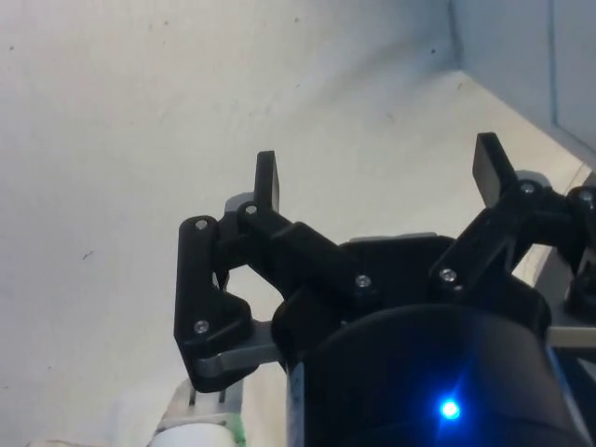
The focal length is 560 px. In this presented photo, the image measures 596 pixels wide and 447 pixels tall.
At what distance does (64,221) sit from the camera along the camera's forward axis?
58.4 centimetres

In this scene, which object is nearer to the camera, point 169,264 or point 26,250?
point 26,250

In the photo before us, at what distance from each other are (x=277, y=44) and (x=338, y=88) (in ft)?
0.252

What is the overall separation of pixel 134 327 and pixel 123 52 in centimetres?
32.6

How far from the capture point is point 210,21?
50.6cm

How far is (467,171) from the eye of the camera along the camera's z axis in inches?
25.87

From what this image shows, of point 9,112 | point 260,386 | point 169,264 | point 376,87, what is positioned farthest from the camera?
point 260,386

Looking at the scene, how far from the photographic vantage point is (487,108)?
616mm

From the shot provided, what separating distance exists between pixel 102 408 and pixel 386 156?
1.583 feet

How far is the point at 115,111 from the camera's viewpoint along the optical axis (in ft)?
1.747

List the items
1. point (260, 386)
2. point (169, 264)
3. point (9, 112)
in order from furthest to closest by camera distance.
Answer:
1. point (260, 386)
2. point (169, 264)
3. point (9, 112)

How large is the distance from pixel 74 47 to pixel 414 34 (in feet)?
1.029

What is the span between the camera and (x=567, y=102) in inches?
15.35

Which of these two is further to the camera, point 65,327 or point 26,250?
point 65,327

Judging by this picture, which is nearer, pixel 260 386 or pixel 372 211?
pixel 372 211

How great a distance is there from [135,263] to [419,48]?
0.375m

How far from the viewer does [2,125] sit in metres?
0.517

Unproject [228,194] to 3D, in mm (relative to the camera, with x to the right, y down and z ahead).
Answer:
(-77, -42, 607)

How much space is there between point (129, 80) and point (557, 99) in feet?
1.177

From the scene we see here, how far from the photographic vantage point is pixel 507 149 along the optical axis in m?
0.652

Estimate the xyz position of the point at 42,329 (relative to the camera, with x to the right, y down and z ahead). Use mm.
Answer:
(-294, 109, 651)

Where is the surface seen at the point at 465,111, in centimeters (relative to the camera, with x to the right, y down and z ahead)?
(17.8, -13.2, 61.2)

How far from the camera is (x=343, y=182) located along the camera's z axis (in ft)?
2.067
